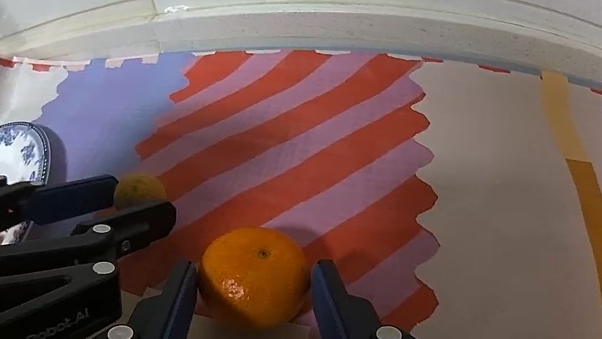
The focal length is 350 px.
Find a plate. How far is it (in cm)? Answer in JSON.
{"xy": [12, 152], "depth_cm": 24.4}
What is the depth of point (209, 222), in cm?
17.5
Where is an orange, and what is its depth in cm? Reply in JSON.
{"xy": [253, 271], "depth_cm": 11.6}
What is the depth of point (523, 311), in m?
0.110
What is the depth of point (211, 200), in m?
0.183
